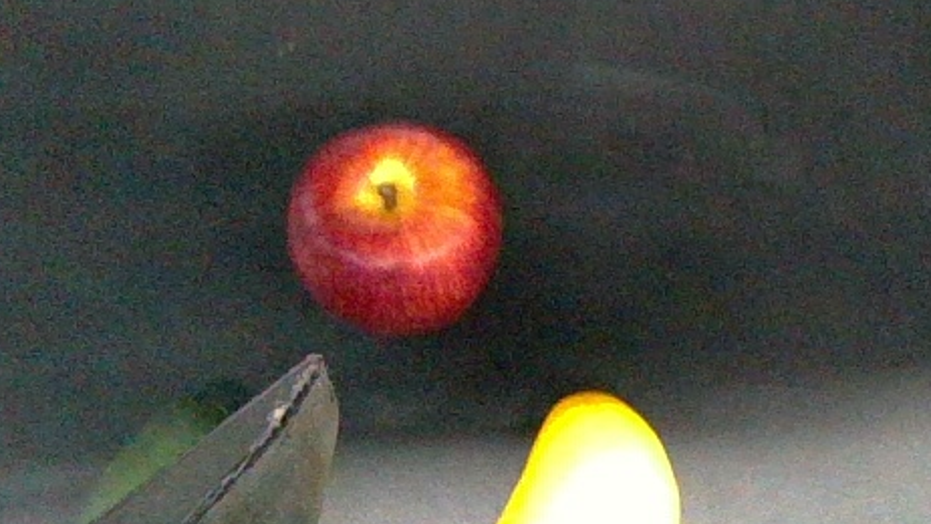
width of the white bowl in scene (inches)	white bowl not found
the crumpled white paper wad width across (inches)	no crumpled white paper wad visible
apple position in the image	(x=397, y=228)
